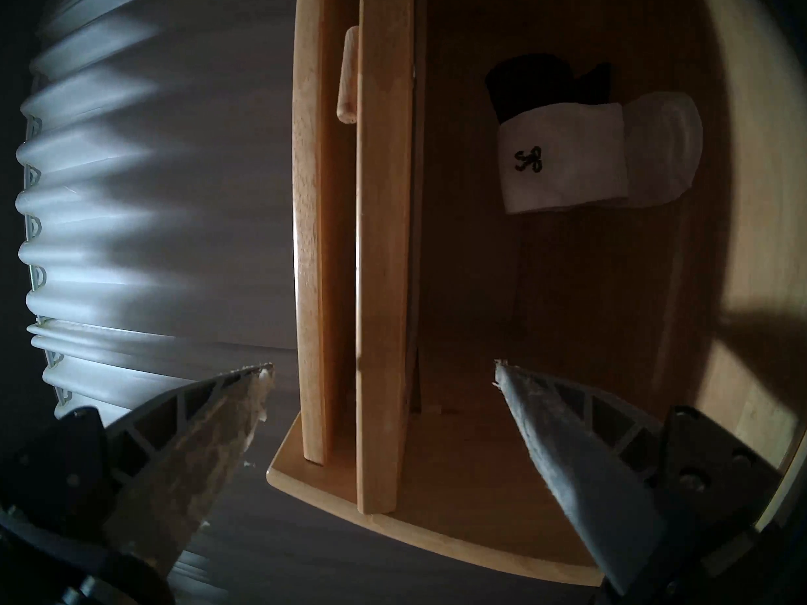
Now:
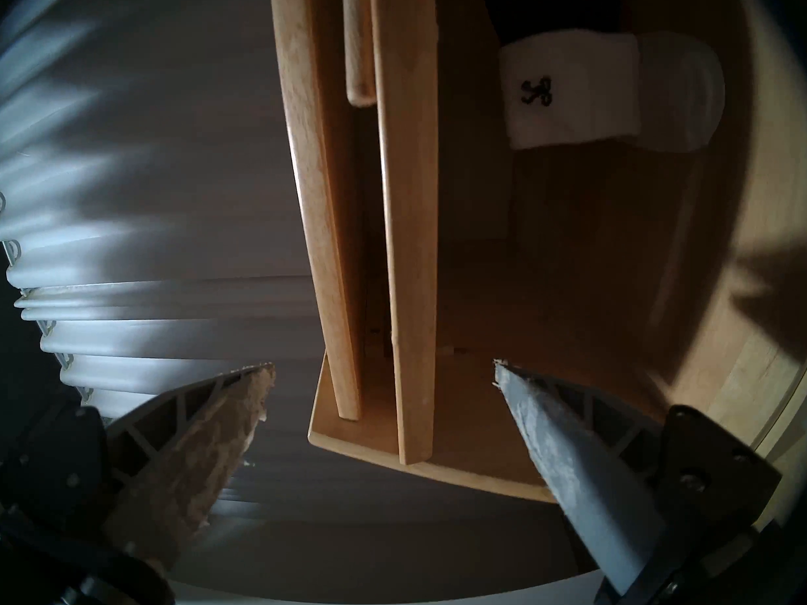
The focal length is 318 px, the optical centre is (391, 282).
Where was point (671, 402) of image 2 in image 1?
hidden
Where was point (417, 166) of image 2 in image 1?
[388, 169]
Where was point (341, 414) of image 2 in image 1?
[306, 455]
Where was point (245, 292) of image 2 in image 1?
[250, 360]
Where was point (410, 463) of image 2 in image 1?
[368, 512]
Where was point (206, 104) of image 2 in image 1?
[247, 180]
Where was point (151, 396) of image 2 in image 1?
hidden
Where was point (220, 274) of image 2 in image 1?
[230, 339]
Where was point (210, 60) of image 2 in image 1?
[257, 142]
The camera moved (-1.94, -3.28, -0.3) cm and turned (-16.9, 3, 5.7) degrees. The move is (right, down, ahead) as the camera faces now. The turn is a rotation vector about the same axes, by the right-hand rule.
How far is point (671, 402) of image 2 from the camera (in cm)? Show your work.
Same point in image 1: hidden, so can't triangulate
Estimated depth: about 16.6 cm
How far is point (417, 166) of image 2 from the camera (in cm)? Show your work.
Same point in image 1: (388, 169)
Lens distortion: small
Without the rotation = (388, 169) rotated by (16.9, -3, -5.7) degrees = (351, 49)
Parallax in y = 49 - 166 = -117 px
Pixels from centre = 49 - 282 = -233 px
Depth = (focal length * move down - pixels from centre * move ahead) / parallax = (318 * (-3.28) - (-233) * (-0.3)) / (-117) = (-1043.04 - 69.9) / (-117) = -1112.94 / (-117) = 9.5 cm
